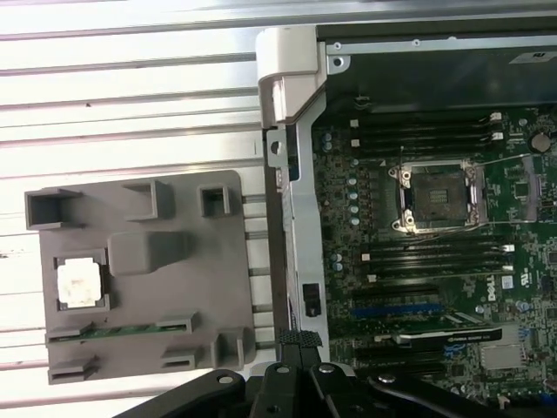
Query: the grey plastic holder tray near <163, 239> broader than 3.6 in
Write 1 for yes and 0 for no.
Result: 1
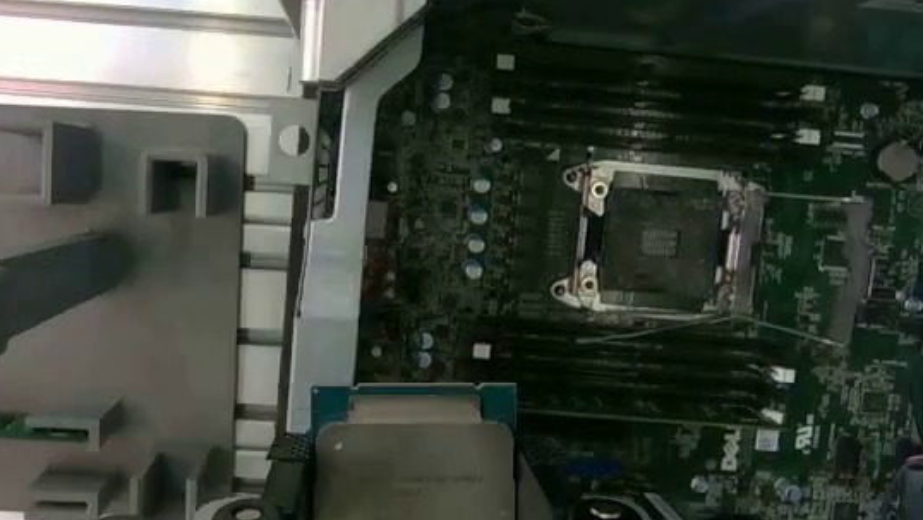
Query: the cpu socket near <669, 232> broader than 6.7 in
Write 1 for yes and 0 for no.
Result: 0
